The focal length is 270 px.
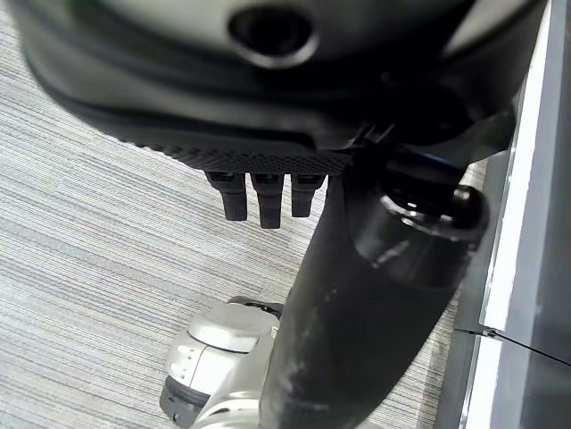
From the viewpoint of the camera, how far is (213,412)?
0.193m

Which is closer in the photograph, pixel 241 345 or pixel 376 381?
pixel 376 381

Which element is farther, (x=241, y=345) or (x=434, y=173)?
(x=241, y=345)

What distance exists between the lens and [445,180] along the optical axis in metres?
0.073

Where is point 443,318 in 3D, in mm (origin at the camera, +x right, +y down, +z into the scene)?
(355, 230, 670)

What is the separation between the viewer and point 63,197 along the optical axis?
54.6 centimetres

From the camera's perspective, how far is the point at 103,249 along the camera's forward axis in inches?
21.42

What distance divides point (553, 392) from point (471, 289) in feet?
0.761

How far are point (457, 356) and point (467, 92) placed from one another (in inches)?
27.70

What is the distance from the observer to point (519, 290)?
1.812 feet

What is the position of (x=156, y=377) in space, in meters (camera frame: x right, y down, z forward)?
(-0.273, 0.292, 0.524)

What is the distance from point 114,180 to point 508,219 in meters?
0.847

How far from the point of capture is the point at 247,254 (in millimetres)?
607

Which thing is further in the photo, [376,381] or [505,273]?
[505,273]

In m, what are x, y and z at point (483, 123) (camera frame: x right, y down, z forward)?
(0.041, -0.023, 0.062)

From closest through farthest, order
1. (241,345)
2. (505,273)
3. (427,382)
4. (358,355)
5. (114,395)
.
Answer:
1. (358,355)
2. (241,345)
3. (114,395)
4. (505,273)
5. (427,382)

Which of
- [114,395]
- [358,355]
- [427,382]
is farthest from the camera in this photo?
[427,382]

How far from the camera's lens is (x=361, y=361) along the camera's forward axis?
92mm

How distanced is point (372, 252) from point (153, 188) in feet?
2.033

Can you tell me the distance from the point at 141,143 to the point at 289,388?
0.331 ft

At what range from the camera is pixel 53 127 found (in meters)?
0.567

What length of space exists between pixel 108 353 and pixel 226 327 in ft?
1.307

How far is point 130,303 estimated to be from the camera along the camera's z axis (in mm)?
537
